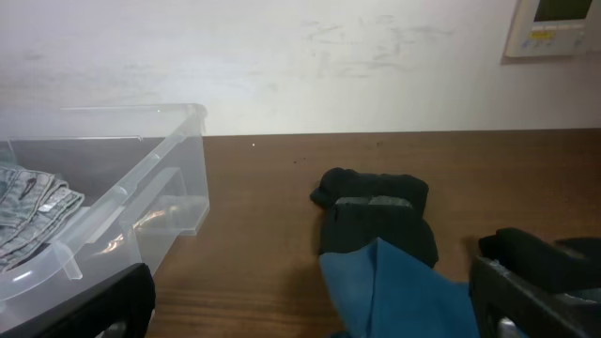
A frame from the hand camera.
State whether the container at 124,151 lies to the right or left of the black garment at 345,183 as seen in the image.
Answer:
Left
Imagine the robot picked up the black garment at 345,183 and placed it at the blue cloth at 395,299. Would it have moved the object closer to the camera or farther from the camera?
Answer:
Closer
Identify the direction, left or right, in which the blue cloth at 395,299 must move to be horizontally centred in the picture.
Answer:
Left
